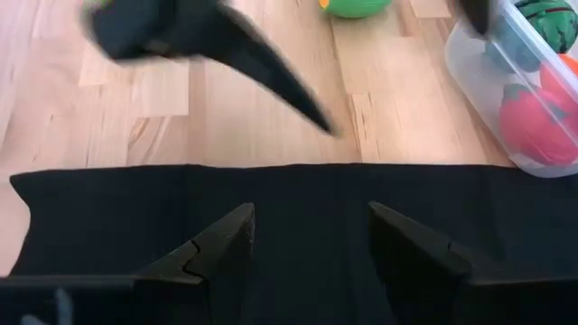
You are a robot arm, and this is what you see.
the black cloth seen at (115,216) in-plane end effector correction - Left 12 cm, then down 4 cm
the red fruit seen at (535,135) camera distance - 22 cm
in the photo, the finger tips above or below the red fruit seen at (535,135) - Below
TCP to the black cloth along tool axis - 7 cm
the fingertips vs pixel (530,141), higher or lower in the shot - Lower
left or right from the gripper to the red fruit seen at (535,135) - Right
